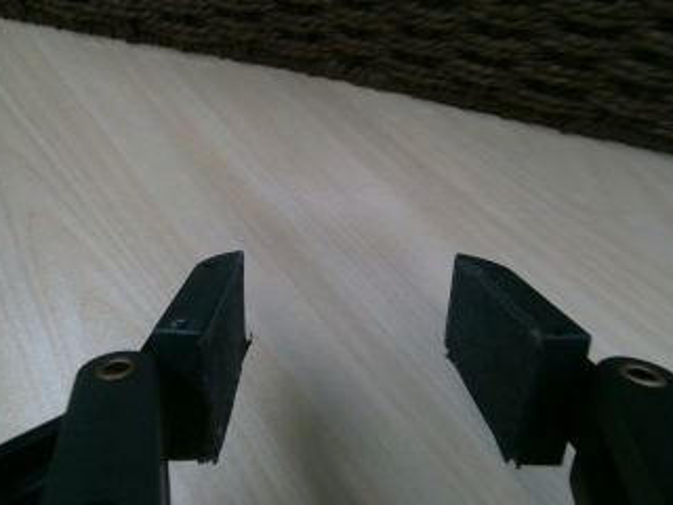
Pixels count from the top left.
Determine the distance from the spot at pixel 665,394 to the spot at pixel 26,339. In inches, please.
Around 6.1 in.
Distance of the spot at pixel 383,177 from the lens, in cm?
Around 17.5 cm.
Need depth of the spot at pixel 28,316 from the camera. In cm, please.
Roughly 13.7 cm.
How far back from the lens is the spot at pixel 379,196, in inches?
That's 6.7 in.
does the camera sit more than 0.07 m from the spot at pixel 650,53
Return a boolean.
true
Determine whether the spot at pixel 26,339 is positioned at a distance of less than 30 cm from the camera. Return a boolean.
true
